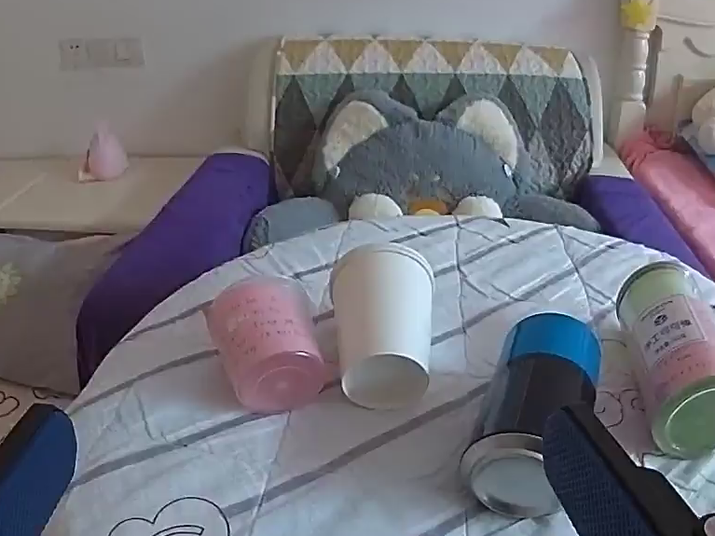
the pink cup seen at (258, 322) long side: 8.6 centimetres
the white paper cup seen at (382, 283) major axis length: 10.9 centimetres
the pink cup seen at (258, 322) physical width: 5.8 centimetres
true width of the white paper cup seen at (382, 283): 5.7 centimetres
